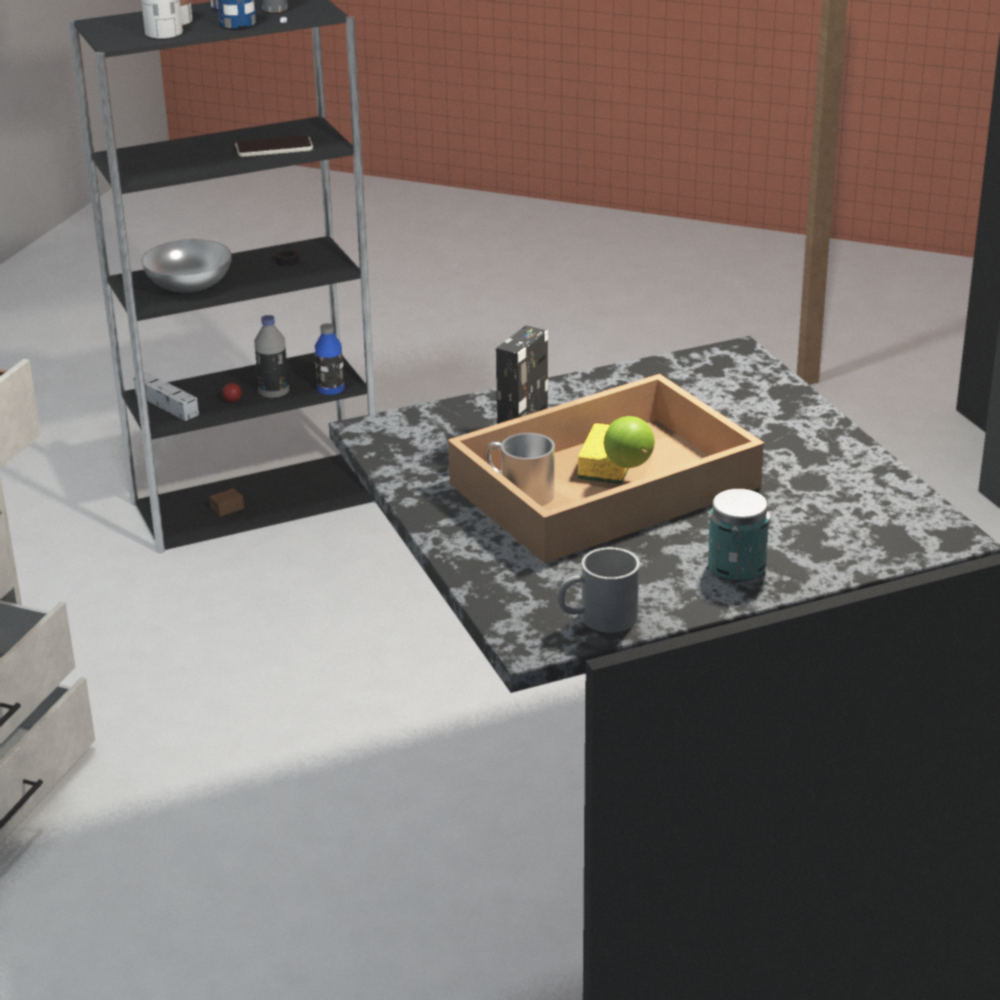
The estimated depth of the jar near column 738, row 535 from the camera is 2.66 m.
Taking depth into account, the mug near column 606, row 590 and the jar near column 738, row 535 are 0.21 m apart.
The depth of the box near column 522, row 374 is 2.95 m.
The range from the camera to the mug near column 606, row 590 is 2.58 m.
Between the point at column 368, row 791 and the point at column 710, row 437, the one more in the foreground is the point at column 710, row 437.
With the point at column 736, row 402 set to zero depth, the point at column 253, row 517 sits at 1.42 m.
Of the point at column 686, row 431 and the point at column 299, row 302, the one farther from the camera is the point at column 299, row 302.
